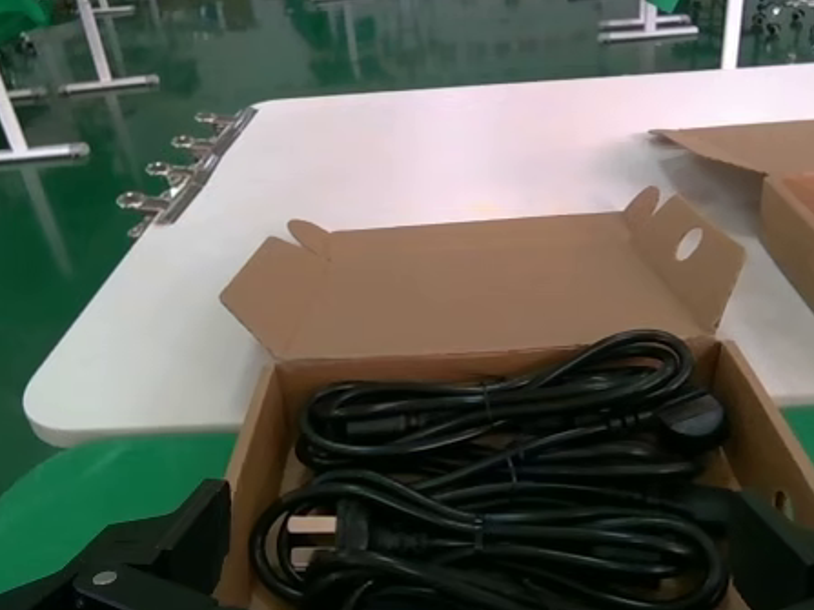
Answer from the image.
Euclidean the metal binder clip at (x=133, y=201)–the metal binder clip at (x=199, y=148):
0.132 metres
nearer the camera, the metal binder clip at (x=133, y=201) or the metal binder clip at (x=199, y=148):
the metal binder clip at (x=133, y=201)
